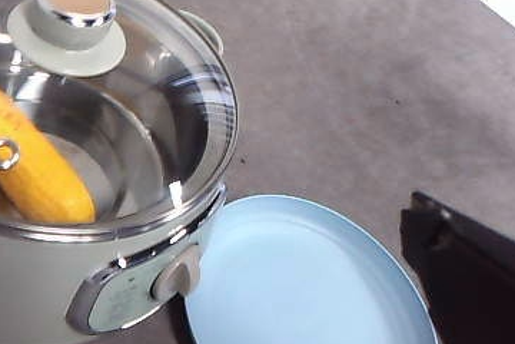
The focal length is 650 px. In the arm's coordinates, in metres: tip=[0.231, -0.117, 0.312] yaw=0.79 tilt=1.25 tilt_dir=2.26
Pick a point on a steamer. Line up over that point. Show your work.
Steamer: at (9, 285)
Spot straight below the gripper: below the picture
Error right in the picture ≈ -0.032 m
Error up in the picture ≈ -0.030 m (as if seen from straight overhead; perspective puts the point's pixel above the landing spot)
Picture right, in the arm's axes = (cos(yaw), sin(yaw)) = (cos(0.79), sin(0.79)) = (0.704, 0.710)
Picture up, in the arm's axes = (-sin(yaw), cos(yaw)) = (-0.710, 0.704)
Move = error right × picture right + error up × picture up = -0.032 × (0.704, 0.710) + (-0.030) × (-0.710, 0.704) = (-0.001, -0.044) m
Target = tip + move = (0.231, -0.117) + (-0.001, -0.044) = (0.230, -0.161) m
Length of the move = √((-0.001)² + (-0.044)²) = 0.044 m
Already lined up (within 0.02 m)? 0.044 ≥ 0.02, so no
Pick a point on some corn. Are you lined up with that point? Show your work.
Corn: at (26, 158)
Spot straight below the gripper: below the picture
Error right in the picture ≈ -0.043 m
Error up in the picture ≈ 0.195 m
Picture right, in the arm's axes = (cos(yaw), sin(yaw)) = (cos(0.79), sin(0.79)) = (0.704, 0.710)
Picture up, in the arm's axes = (-sin(yaw), cos(yaw)) = (-0.710, 0.704)
Move = error right × picture right + error up × picture up = -0.043 × (0.704, 0.710) + 0.195 × (-0.710, 0.704) = (-0.169, 0.107) m
Target = tip + move = (0.231, -0.117) + (-0.169, 0.107) = (0.062, -0.010) m
Length of the move = √((-0.169)² + 0.107²) = 0.200 m
Lined up (within 0.02 m)? 0.200 ≥ 0.02, so no
